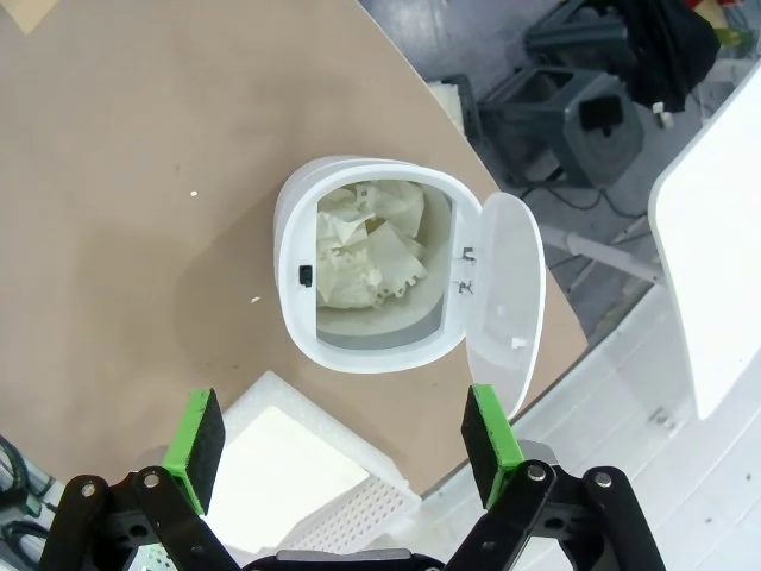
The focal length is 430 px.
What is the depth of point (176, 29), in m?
0.279
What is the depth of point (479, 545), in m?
0.074
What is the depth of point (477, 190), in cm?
40.0
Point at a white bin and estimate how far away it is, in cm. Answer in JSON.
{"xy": [392, 333], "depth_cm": 32.3}
